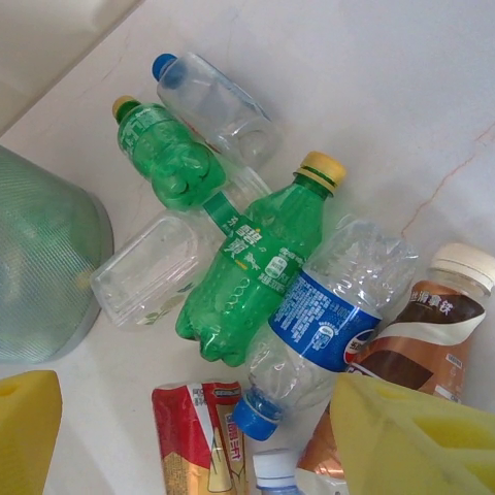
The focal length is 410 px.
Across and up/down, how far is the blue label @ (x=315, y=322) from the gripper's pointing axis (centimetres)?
6.9 cm to the right, then 7.2 cm down
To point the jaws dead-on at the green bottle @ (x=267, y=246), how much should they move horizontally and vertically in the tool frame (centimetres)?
4.6 cm to the right, then 4.5 cm down
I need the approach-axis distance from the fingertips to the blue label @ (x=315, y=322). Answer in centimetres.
12.2 cm
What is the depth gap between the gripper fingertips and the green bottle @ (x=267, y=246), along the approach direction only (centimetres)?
16.6 cm
